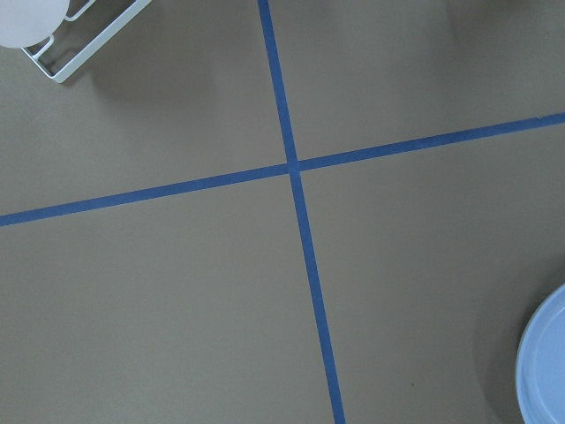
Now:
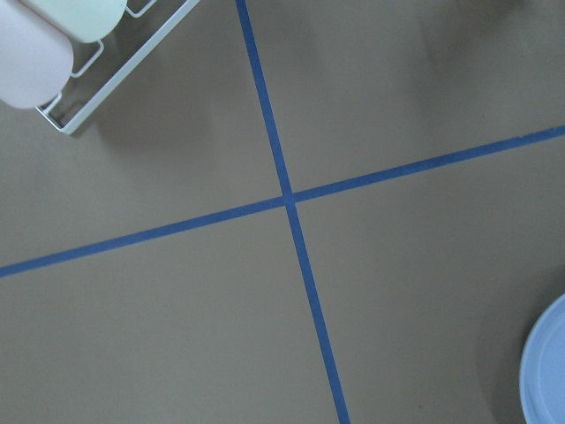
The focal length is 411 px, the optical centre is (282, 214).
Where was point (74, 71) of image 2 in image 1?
[68, 15]
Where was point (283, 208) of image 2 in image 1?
[287, 175]
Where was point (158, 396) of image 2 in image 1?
[145, 364]
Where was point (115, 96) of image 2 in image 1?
[112, 44]
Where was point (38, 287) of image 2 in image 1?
[21, 245]
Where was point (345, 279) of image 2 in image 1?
[347, 254]
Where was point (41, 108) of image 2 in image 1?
[29, 51]
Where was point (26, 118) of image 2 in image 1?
[13, 62]
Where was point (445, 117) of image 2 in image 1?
[462, 92]
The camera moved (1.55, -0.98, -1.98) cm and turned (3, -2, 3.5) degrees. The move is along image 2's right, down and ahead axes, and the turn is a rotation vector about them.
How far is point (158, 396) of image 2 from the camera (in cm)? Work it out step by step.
Match in image 1: (145, 364)
Lens distortion: small
With the camera's turn undone = (145, 364) rotated by (-3, 2, -3.5) degrees = (168, 395)
Parallax in x = 168 - 158 = 10 px
Pixels from centre = 168 - 282 = -114 px
Depth = (focal length · move right - pixels from centre · move ahead) / parallax = (411 · 1.55 - (-114) · (-1.98)) / 10 = (637.05 - 225.72) / 10 = 411.33 / 10 = 41.1 cm
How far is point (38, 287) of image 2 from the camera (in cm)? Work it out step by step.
Match in image 1: (21, 245)
Lens distortion: small
With the camera's turn undone = (21, 245) rotated by (-3, 2, -3.5) degrees = (42, 281)
Parallax in y = 281 - 287 = -6 px, too small to triangulate
Estimated depth ≈ 41.5 cm
